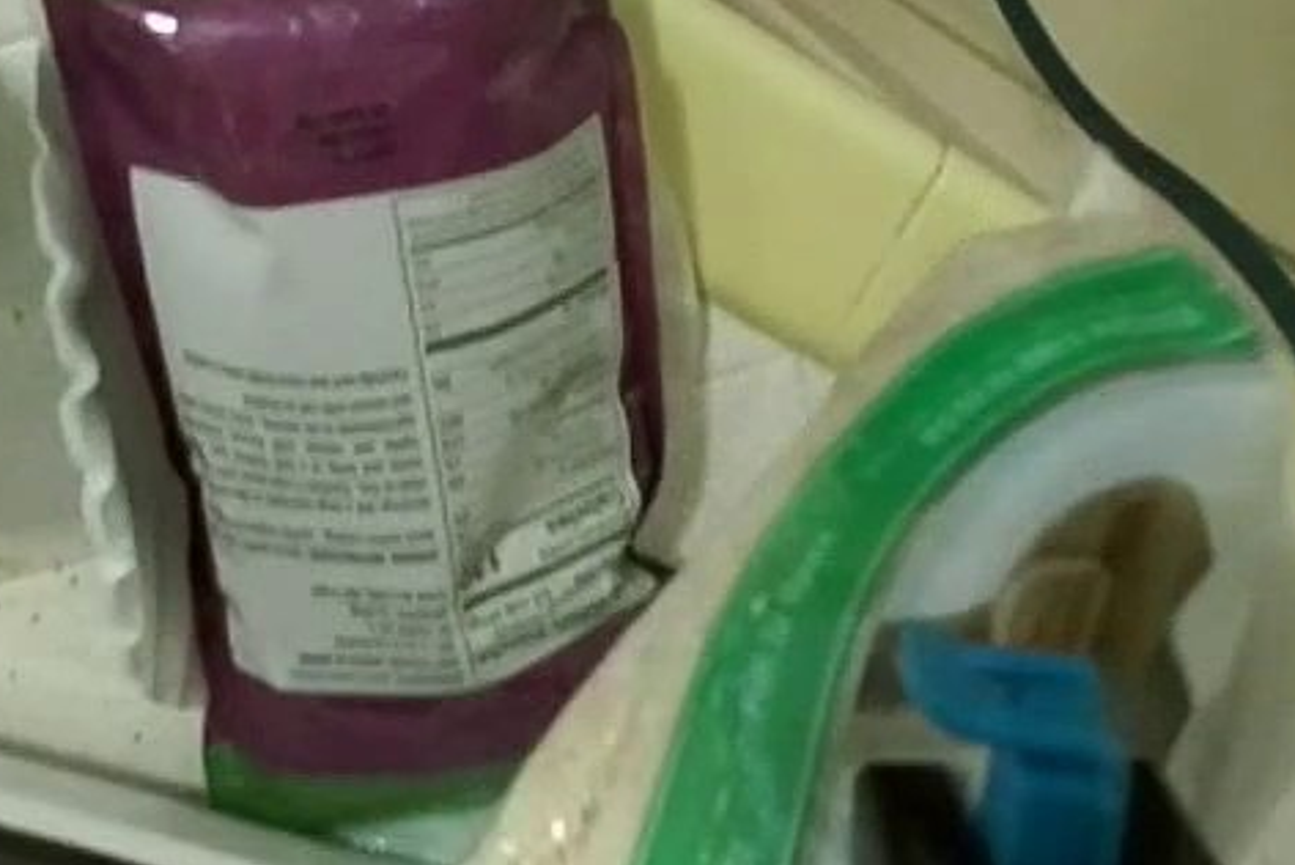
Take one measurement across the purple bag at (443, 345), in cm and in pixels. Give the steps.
Actual size ~ 12.5 cm
Edges: (94, 408), (699, 300)
Apparent size = sqrt((699 - 94)**2 + (408 - 300)**2) = 615 px
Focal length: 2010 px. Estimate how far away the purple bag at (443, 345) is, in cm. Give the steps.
Depth = focal length * actual size / apparent size = 2010 * 12.5 / 615 = 40.9 cm
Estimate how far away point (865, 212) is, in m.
0.436
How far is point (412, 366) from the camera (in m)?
0.380
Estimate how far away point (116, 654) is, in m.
0.460
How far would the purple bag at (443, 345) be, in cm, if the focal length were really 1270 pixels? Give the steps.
Depth = focal length * actual size / apparent size = 1270 * 12.5 / 615 = 25.8 cm
